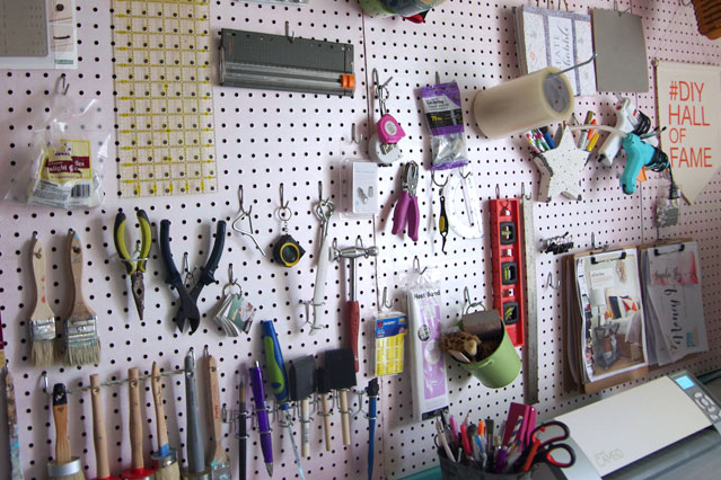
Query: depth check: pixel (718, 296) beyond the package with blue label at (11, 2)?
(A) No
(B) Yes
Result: (B) Yes
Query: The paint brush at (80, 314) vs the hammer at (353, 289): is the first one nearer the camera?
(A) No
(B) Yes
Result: (B) Yes
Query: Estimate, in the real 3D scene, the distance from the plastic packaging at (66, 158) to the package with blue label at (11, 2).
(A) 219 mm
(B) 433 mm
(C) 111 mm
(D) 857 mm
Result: (A) 219 mm
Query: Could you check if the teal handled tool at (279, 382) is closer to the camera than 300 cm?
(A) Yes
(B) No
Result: (A) Yes
